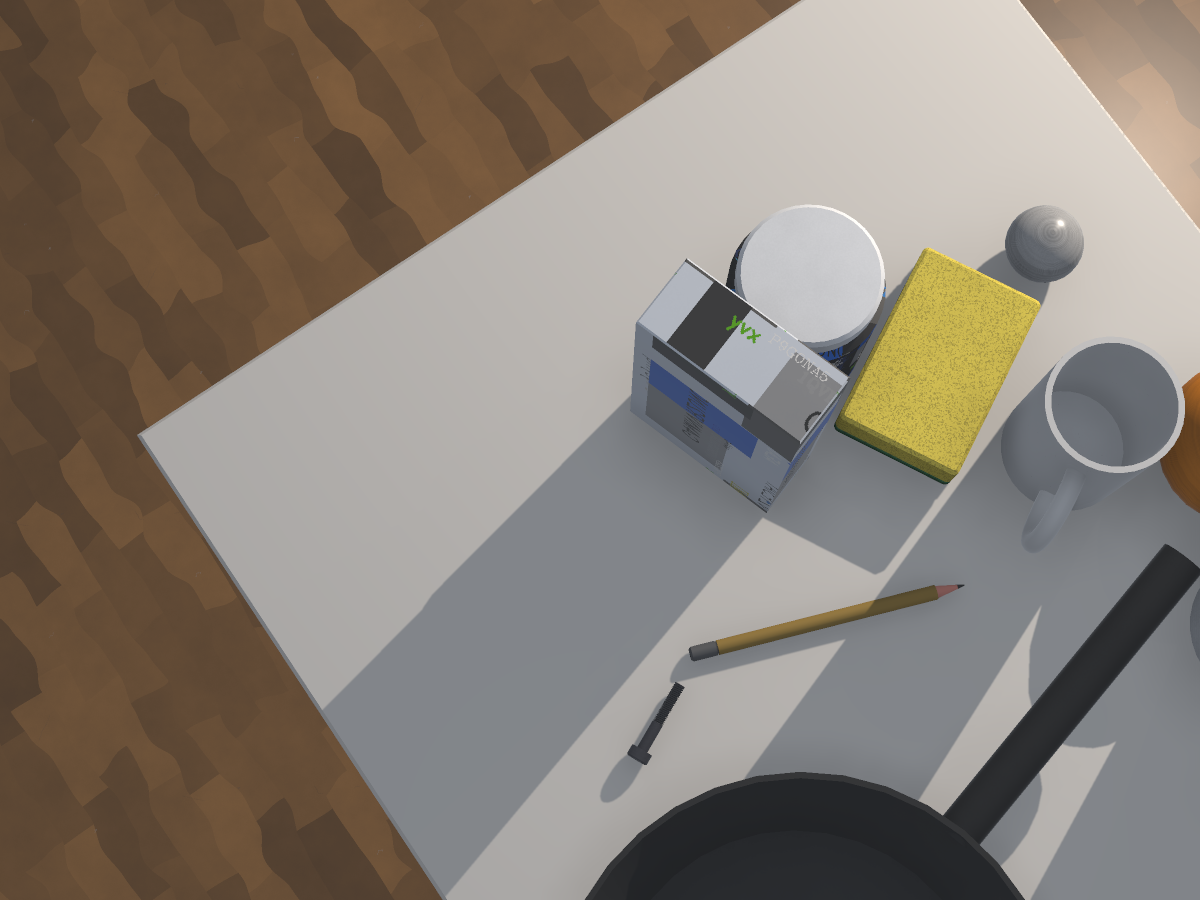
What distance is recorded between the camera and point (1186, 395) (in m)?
0.960

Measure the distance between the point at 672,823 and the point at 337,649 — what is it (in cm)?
19.3

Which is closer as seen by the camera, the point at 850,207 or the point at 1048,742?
the point at 1048,742

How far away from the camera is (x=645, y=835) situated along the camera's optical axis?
92.5 cm

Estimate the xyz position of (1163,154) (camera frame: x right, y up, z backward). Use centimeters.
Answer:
(56.9, 29.8, -197.5)

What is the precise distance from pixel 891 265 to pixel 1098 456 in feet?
0.477

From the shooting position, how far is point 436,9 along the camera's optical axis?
2007 mm

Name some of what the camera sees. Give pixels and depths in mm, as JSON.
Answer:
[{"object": "mug", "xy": [1099, 420], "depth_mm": 1008}, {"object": "sponge", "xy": [937, 366], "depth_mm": 987}]

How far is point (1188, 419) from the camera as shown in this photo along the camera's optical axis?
0.950 metres

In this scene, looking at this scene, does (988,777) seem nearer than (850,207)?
Yes

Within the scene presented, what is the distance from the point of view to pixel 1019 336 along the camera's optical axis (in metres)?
0.990

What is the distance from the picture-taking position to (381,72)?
1.994 metres

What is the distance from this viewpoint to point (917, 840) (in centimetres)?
94.4

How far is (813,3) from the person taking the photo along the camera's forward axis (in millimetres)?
1058

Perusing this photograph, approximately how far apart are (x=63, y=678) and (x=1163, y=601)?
4.054 ft

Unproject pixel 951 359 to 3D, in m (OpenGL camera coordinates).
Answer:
(0.177, 0.046, -0.988)

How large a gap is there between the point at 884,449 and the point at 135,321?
1.129 m

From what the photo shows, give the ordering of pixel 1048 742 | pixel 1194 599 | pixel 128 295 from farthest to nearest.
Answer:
pixel 128 295
pixel 1194 599
pixel 1048 742
